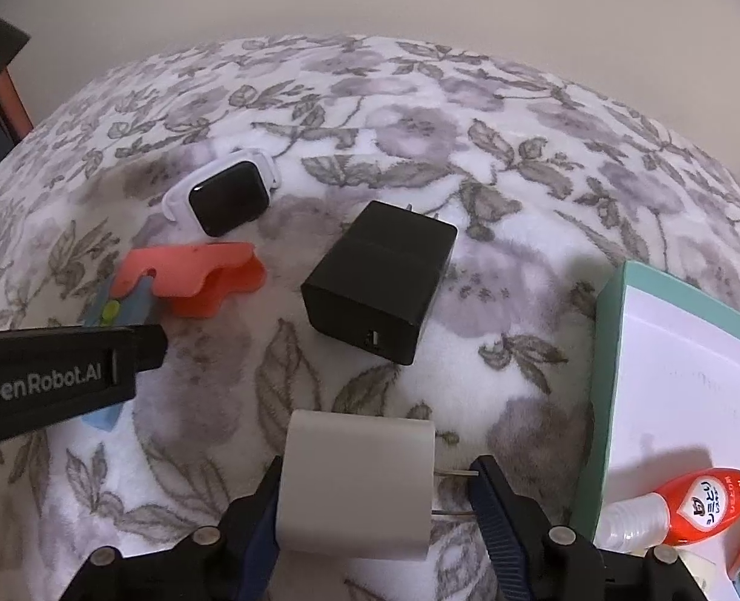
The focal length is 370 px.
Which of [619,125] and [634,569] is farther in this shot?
[619,125]

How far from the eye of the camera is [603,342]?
120 mm

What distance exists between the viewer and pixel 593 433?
0.10m

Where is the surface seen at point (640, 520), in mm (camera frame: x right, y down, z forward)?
(87, 65, 79)

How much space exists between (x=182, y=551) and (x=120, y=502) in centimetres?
8.2

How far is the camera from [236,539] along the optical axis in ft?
0.22

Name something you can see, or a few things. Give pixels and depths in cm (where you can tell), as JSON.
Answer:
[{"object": "white smartwatch", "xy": [224, 197], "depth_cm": 16.6}, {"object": "white charger", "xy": [355, 485], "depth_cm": 8.8}, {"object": "black charger", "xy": [382, 288], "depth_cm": 12.0}, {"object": "teal-rimmed tray", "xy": [609, 364], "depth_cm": 10.6}, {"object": "red glue bottle", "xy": [694, 503]}]

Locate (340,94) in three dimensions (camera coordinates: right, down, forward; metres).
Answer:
(-0.023, -0.162, 0.257)

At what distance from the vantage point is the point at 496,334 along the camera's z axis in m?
0.14

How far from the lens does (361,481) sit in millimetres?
89

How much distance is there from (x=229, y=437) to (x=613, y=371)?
13.5cm

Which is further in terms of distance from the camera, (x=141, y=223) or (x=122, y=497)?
(x=141, y=223)

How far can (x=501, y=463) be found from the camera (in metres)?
0.11

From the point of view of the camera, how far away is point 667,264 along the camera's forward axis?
0.518 ft

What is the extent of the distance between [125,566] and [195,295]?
10.3 centimetres

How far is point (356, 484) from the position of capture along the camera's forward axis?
0.289 feet

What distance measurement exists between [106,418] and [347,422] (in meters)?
0.10

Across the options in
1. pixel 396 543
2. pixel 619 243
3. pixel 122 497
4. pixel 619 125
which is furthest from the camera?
pixel 619 125
